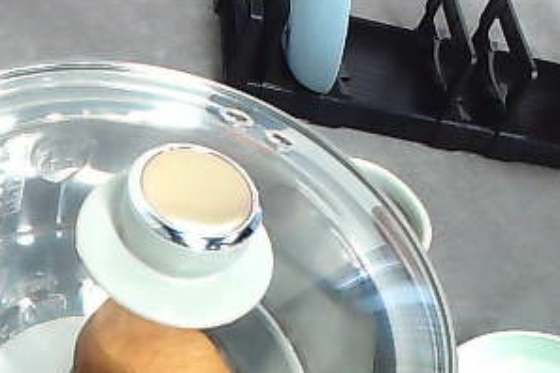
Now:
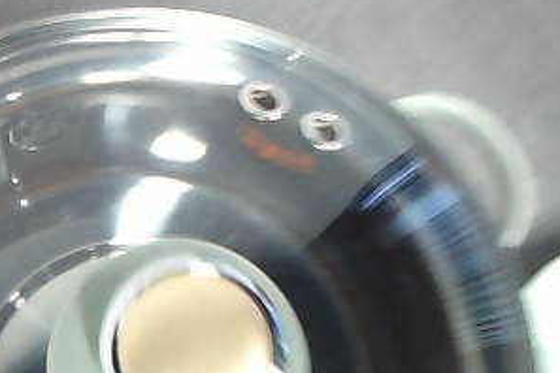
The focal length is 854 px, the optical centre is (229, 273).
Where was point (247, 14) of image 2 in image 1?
hidden
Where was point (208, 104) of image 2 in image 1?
[192, 126]
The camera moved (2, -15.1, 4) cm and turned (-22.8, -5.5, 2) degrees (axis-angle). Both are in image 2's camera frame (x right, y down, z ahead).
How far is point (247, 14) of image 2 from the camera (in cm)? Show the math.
In image 1: hidden, so can't triangulate
Estimated depth ≈ 45.8 cm
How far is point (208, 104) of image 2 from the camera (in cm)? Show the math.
In image 1: (192, 126)
Lens distortion: small
With the camera's turn undone = (192, 126) rotated by (22.8, 5.5, -2) degrees = (263, -273)
Parallax in y = -273 − 104 = -377 px
Pixels from centre = -273 − 273 = -546 px
Depth = (focal length × move down − pixels from centre × move ahead) / parallax = (854 × (-15.1) − (-546) × 4) / (-377) = (-12895.4 − (-2184)) / (-377) = -10711.4 / (-377) = 28.4 cm
